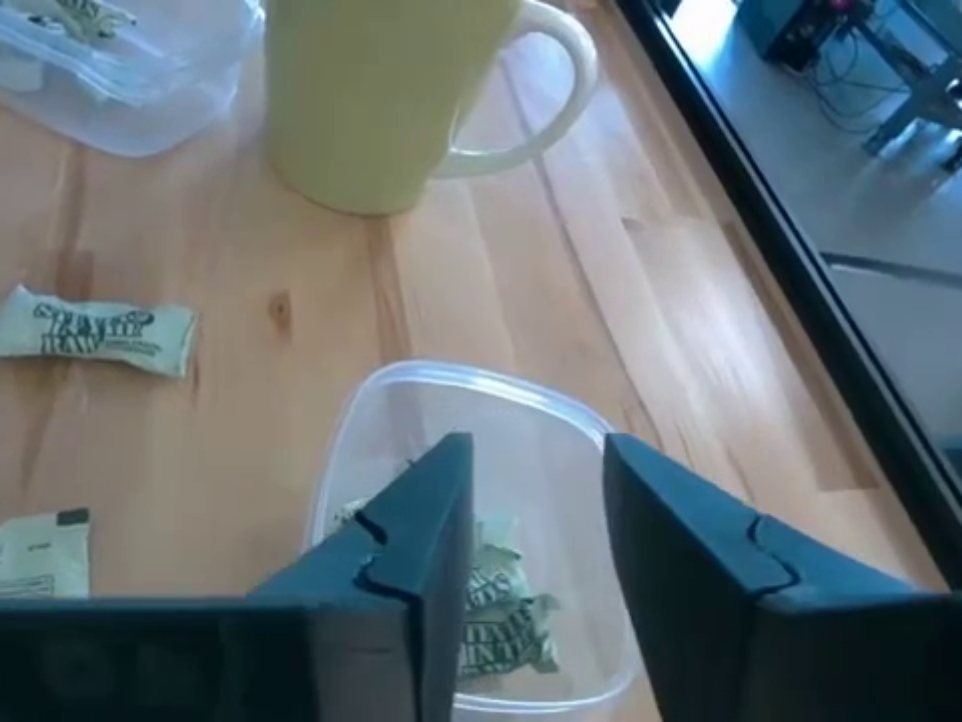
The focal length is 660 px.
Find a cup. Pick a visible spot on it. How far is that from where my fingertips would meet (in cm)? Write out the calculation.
Where the fingertips would meet: pixel (554, 468), depth ≈ 10.9 cm
Cup: pixel (381, 63), depth ≈ 22.6 cm
Ahead = object depth - fingertip depth = 22.6 - 10.9 = 11.7 cm
Right of the fingertips ≈ -4.8 cm
Down from the fingertips ≈ -12.0 cm
Total distance = √(ahead² + right² + down²) = √(11.7² + (-4.8)² + (-12.0)²) = 17.4 cm
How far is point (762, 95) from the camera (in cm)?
284.6
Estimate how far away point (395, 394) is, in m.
0.171
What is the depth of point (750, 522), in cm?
7.6
